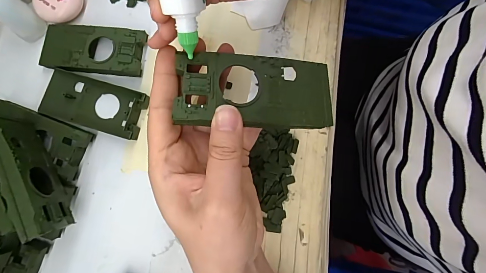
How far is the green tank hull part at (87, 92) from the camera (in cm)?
27.9
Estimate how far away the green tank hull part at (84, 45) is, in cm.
28.6
